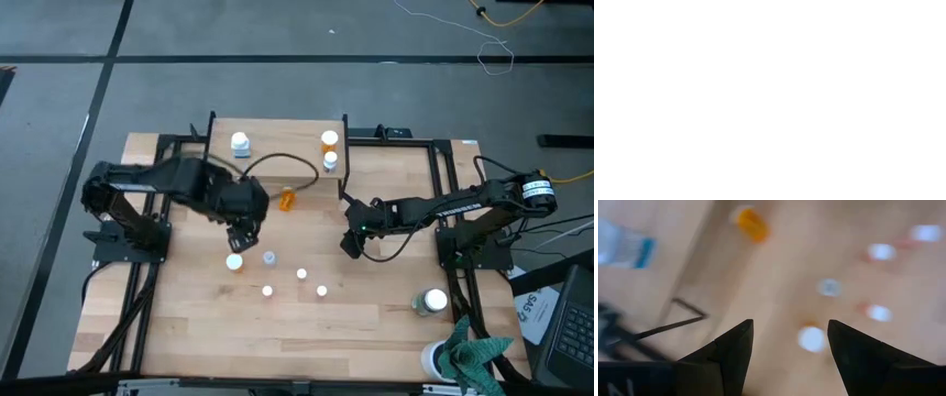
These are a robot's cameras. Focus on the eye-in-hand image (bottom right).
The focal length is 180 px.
<question>The wide-capped bottle at 811,338 — how far ahead of the fingertips along the approach axis?
A) 6.9 inches B) 11.1 inches</question>
<answer>A</answer>
<question>Left/right offset of the wide-capped bottle at 811,338 with respect to the end effector?
A) left: 2.2 inches B) right: 2.2 inches</question>
<answer>B</answer>
<question>Operator here: in the gripper camera, should I jog up or down to aim at the wide-capped bottle at 811,338?
A) up B) down</question>
<answer>B</answer>
